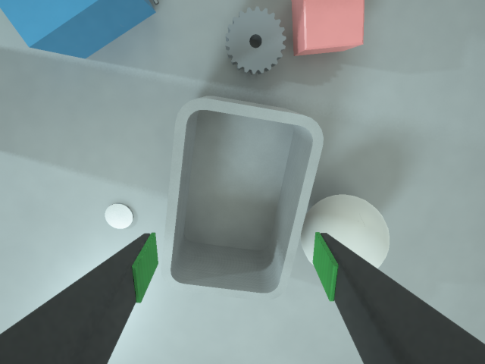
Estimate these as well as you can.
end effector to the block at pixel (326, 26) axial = 10.6 centimetres
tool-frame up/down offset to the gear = Up by 9.3 centimetres
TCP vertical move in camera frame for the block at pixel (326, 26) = Up
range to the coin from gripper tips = 18.0 centimetres
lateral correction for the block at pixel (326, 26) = Right
